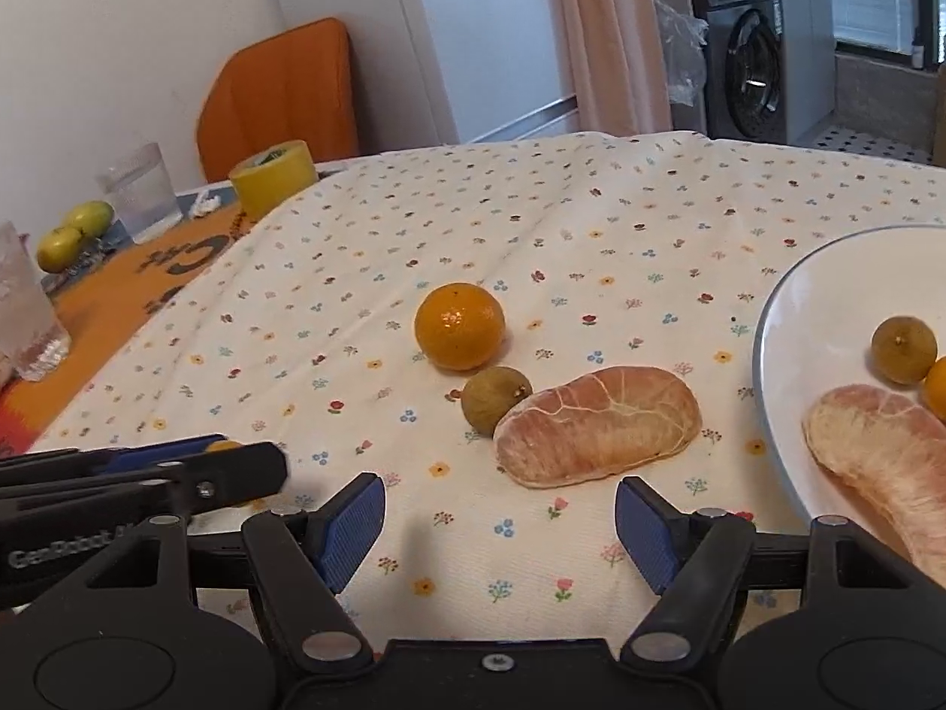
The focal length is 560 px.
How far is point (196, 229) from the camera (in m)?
0.522
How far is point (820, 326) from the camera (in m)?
0.185
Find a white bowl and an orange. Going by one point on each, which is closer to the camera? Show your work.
White bowl: pixel (809, 358), depth ≈ 17.7 cm
Orange: pixel (458, 320), depth ≈ 23.4 cm
Compare the depths: 17.7 < 23.4
Closer: white bowl
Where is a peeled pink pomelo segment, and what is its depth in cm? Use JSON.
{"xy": [880, 443], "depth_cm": 14.0}
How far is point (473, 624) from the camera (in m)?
0.157
